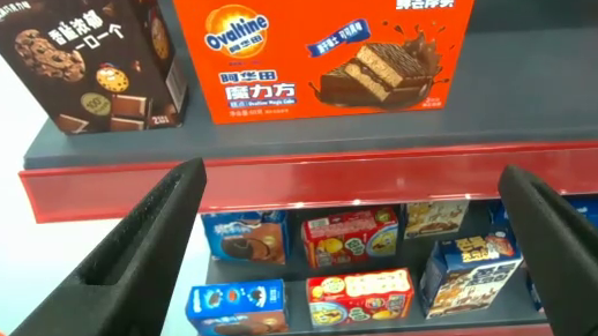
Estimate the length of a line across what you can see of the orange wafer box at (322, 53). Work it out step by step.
Physical span ≈ 16.3 cm
Edge pixels: (191, 53), (457, 53)
Span in pixels = 457 - 191 = 266 px
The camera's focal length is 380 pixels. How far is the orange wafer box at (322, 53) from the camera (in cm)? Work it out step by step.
Depth = focal length * physical span / span in pixels = 380 * 16.3 / 266 = 23.3 cm
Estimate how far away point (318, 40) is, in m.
0.22
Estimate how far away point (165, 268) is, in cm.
9.7
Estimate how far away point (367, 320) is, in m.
0.55
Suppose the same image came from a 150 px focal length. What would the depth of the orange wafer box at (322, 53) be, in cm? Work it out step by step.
Depth = focal length * physical span / span in pixels = 150 * 16.3 / 266 = 9.2 cm
